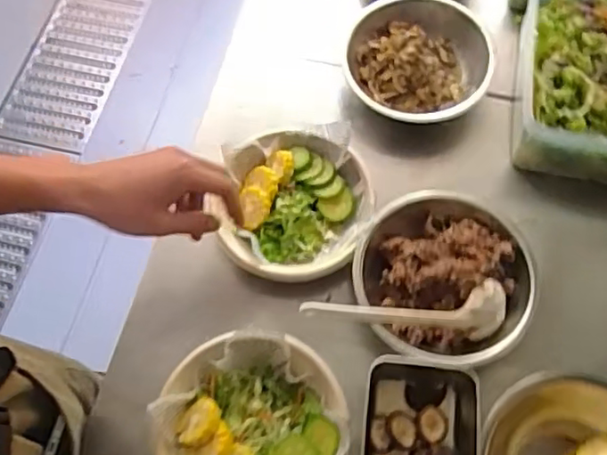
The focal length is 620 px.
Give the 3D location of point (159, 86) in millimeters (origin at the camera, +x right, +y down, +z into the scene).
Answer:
(-381, -372, 1634)

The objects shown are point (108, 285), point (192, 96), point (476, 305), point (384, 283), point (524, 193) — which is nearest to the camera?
point (476, 305)

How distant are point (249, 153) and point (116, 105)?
3.357 ft

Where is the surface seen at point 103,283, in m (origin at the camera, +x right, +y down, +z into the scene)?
(-0.454, 0.127, 1.427)

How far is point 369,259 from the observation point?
694 mm

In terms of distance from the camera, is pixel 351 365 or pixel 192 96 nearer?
pixel 351 365

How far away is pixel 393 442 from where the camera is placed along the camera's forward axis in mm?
627

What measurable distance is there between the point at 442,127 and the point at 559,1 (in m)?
0.199

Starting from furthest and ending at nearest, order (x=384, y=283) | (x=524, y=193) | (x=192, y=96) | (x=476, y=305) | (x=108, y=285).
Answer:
(x=192, y=96), (x=108, y=285), (x=524, y=193), (x=384, y=283), (x=476, y=305)

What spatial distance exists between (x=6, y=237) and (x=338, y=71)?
0.766 meters

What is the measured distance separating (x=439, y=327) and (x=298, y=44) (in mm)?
885

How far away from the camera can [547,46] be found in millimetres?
703

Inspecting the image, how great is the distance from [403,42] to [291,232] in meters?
0.280

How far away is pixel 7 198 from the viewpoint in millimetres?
483

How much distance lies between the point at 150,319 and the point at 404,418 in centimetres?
30.3

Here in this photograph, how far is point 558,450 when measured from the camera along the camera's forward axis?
0.627 meters

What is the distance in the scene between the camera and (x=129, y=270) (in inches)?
56.66

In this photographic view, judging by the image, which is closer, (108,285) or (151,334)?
(151,334)

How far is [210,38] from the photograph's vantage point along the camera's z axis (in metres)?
1.703

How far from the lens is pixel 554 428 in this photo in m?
0.633

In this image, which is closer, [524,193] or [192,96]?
[524,193]

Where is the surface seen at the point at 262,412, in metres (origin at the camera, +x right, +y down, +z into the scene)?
(-0.041, 0.185, 0.632)

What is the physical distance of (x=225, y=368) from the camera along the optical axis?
25.24 inches
